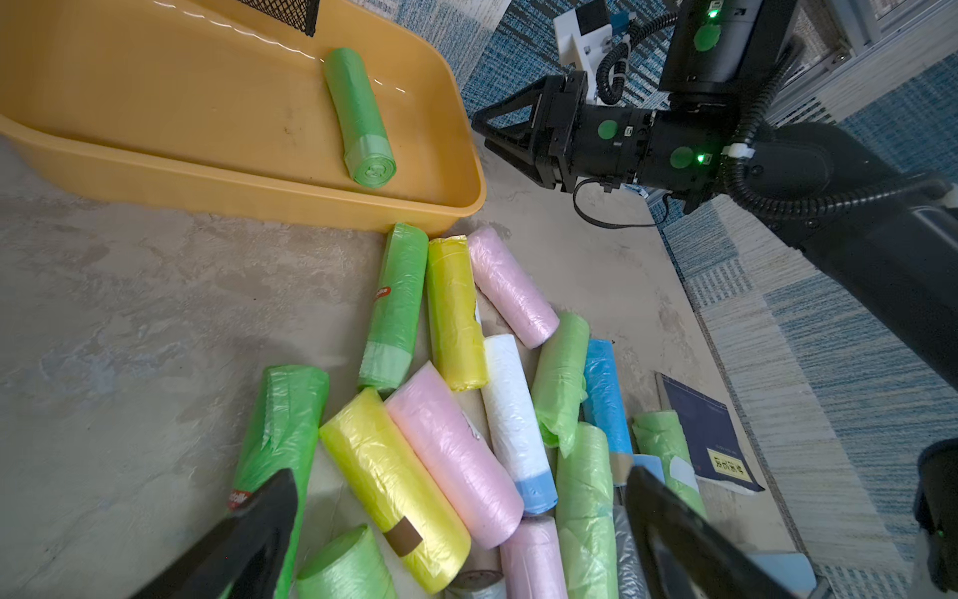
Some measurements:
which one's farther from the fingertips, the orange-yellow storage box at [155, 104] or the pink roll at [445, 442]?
the orange-yellow storage box
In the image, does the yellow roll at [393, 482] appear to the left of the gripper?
yes
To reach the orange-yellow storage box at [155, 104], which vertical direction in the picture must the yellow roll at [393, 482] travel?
up
